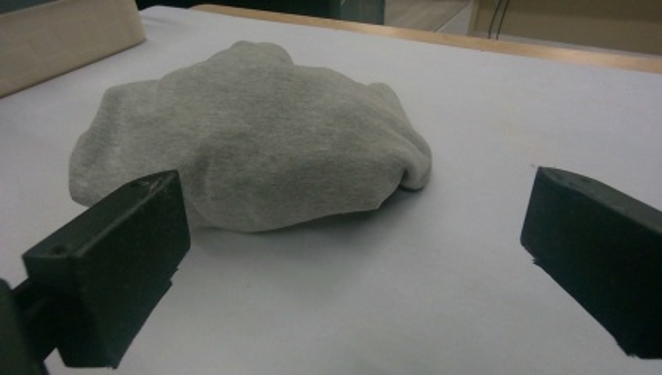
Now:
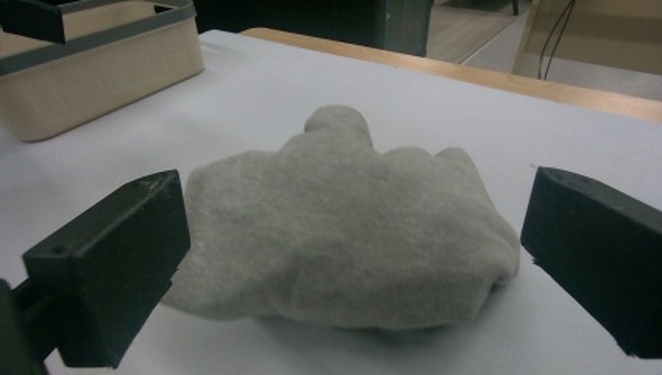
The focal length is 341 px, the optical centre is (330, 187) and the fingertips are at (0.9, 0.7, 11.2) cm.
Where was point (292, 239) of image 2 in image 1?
[201, 132]
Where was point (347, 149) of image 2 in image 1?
[255, 57]
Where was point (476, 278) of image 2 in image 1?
[376, 164]
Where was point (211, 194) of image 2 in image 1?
[127, 106]
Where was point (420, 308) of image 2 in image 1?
[326, 192]
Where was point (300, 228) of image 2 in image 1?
[208, 123]
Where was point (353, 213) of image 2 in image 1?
[258, 107]
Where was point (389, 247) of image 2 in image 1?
[292, 135]
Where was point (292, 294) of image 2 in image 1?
[205, 185]
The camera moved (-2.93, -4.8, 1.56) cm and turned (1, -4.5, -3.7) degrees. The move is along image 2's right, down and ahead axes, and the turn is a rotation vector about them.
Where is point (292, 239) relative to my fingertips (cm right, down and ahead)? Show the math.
Same point in image 1: (201, 132)
Lens distortion: small
Corrected for the turn = (201, 132) rotated by (-1, 4.5, 3.7) degrees = (235, 132)
Shift in y = 132 - 239 = -107 px
Pixels from centre = 132 - 187 = -55 px
Depth = (focal length * move down - pixels from centre * move ahead) / shift = (341 * (-4.8) - (-55) * 1.56) / (-107) = (-1636.8 - (-85.8)) / (-107) = -1551 / (-107) = 14.5 cm
Right of the camera = (x - centre x) * depth / focal length = (292 - 330) * 14.5 / 341 = -1.6 cm
Down from the camera = (y - centre y) * depth / focal length = (239 - 187) * 14.5 / 341 = 2.2 cm
From the fingertips = (right, down, depth) - fingertips = (-1.6, 2.2, 14.5) - (0.9, 0.7, 11.2) = (-2.5, 1.5, 3.3) cm
Between the fingers? no
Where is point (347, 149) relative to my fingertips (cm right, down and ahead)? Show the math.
Same point in image 1: (255, 57)
Lens distortion: small
Corrected for the turn = (255, 57) rotated by (-1, 4.5, 3.7) degrees = (291, 62)
Shift in y = 62 - 149 = -87 px
Pixels from centre = 62 - 187 = -125 px
Depth = (focal length * move down - pixels from centre * move ahead) / shift = (341 * (-4.8) - (-125) * 1.56) / (-87) = (-1636.8 - (-195)) / (-87) = -1441.8 / (-87) = 16.6 cm
Right of the camera = (x - centre x) * depth / focal length = (347 - 330) * 16.6 / 341 = 0.8 cm
Down from the camera = (y - centre y) * depth / focal length = (149 - 187) * 16.6 / 341 = -1.8 cm
From the fingertips = (right, down, depth) - fingertips = (0.8, -1.8, 16.6) - (0.9, 0.7, 11.2) = (-0.1, -2.5, 5.4) cm
Between the fingers? no
